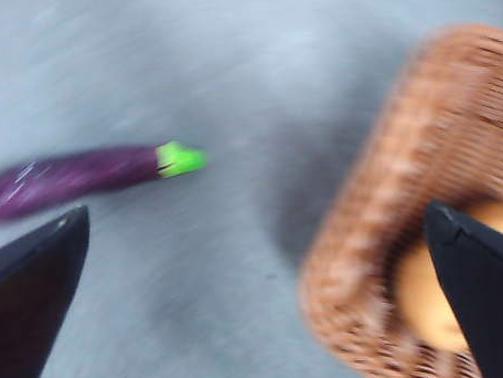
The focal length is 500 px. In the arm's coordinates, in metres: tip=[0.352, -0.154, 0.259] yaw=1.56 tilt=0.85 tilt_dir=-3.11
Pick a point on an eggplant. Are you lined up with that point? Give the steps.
Eggplant: pixel (75, 181)
Where the gripper would land if it went straight down: (275, 323)
Offset right in the image ≈ -0.142 m
Offset up in the image ≈ 0.092 m
Image right, in the arm's axes = (cos(yaw), sin(yaw)) = (cos(1.56), sin(1.56)) = (0.011, 1.000)
Image up, in the arm's axes = (-sin(yaw), cos(yaw)) = (-1.000, 0.011)
Move = offset right · image right + offset up · image up = -0.142 · (0.011, 1.000) + 0.092 · (-1.000, 0.011) = (-0.094, -0.141) m
Goal = tip + move = (0.352, -0.154) + (-0.094, -0.141) = (0.258, -0.295) m
Length of the move = √((-0.094)² + (-0.141)²) = 0.169 m
Lined up (within 0.02 m)? 0.169 ≥ 0.02, so no
